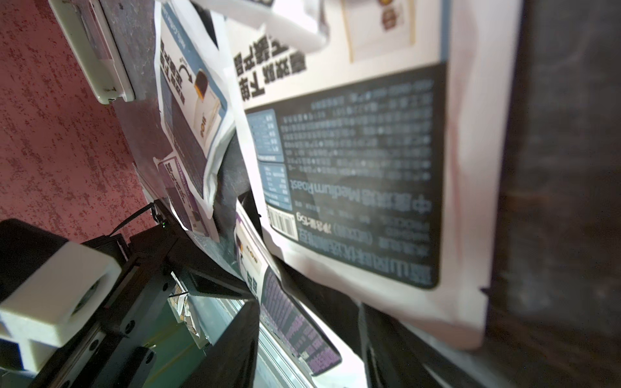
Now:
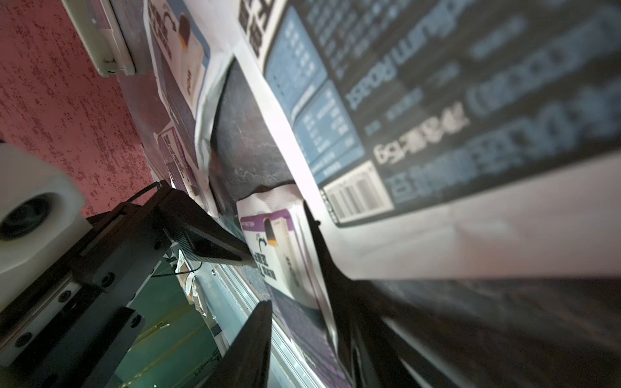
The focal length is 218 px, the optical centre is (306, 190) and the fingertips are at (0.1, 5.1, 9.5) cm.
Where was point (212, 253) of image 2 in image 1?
[215, 290]
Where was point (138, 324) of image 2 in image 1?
[151, 360]
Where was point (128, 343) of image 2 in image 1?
[144, 377]
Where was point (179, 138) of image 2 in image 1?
[182, 168]
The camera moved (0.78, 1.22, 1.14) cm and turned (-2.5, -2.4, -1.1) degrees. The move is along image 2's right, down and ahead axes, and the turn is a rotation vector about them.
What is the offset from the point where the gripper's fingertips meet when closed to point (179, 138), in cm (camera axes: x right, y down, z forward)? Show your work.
In image 1: (182, 168)
Lens distortion: small, but non-square pixels can throw off triangulation
Depth ≈ 17.4 cm
Right of the camera ≈ -10.2 cm
Down from the camera ≈ -3.8 cm
From the fingertips = (right, down, depth) - fingertips = (-10.2, -3.8, 17.4) - (0.1, 5.1, 9.5) = (-10.3, -8.9, 7.9) cm
If I closed now, would that point be between the fingertips? no
